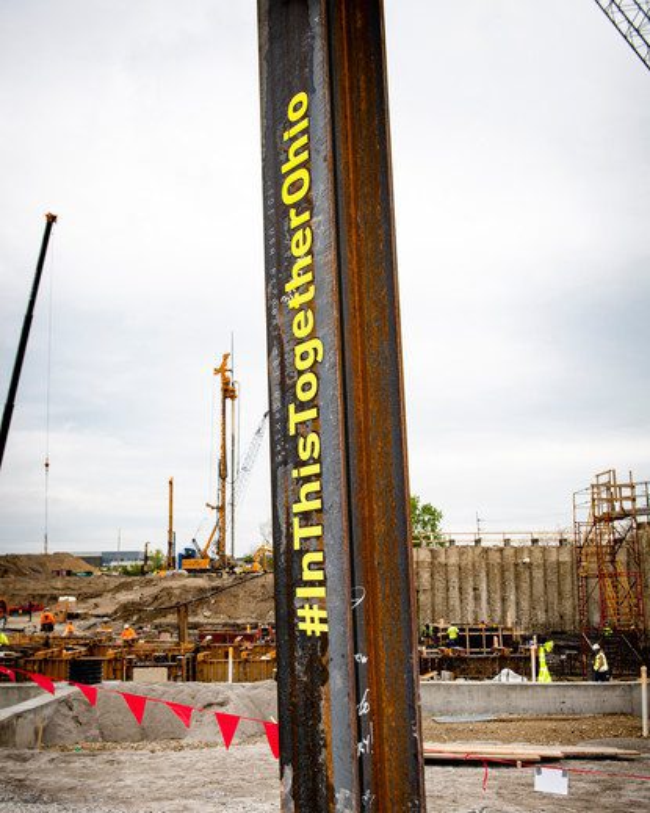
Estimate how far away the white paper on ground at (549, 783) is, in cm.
741.0
